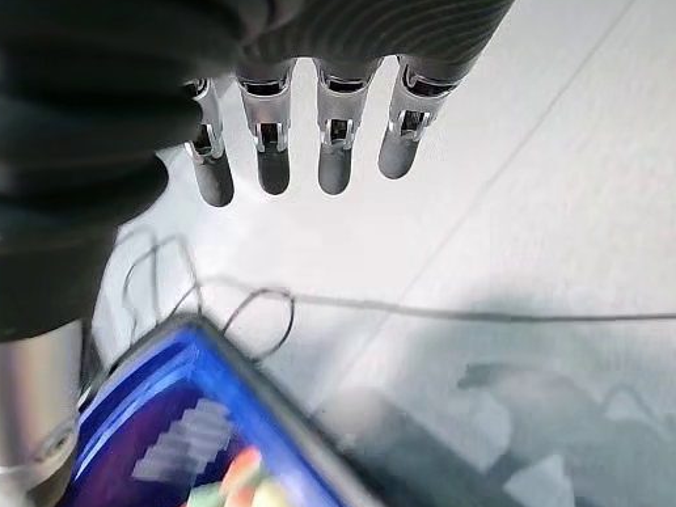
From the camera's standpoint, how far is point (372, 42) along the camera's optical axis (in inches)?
3.30

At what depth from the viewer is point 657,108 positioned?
56.6 centimetres

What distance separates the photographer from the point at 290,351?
652 millimetres

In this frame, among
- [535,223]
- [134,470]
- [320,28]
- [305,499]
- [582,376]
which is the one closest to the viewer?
[320,28]

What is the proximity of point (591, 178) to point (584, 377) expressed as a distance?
10.00 inches

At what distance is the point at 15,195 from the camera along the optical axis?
42mm

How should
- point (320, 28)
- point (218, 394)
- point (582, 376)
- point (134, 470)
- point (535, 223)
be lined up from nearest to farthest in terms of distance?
point (320, 28) < point (218, 394) < point (134, 470) < point (582, 376) < point (535, 223)

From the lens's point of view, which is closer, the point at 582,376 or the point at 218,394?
the point at 218,394

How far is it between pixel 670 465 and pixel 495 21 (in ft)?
1.54

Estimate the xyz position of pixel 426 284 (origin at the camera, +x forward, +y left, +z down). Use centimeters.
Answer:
(59.9, -12.5, 4.5)

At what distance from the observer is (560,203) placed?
0.57m

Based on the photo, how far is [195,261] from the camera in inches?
35.20

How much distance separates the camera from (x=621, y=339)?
463mm

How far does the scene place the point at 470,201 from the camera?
63.1cm

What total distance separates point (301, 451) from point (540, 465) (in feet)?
1.17

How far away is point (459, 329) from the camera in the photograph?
54.6cm

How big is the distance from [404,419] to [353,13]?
0.51 metres

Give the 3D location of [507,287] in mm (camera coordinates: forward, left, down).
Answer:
(544, -214, 44)

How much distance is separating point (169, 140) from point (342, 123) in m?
0.10

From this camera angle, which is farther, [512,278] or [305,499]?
[512,278]

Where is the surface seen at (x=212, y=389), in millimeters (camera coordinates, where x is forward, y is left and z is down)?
(231, 73, 79)

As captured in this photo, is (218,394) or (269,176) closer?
(269,176)

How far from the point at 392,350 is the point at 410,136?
0.45 m
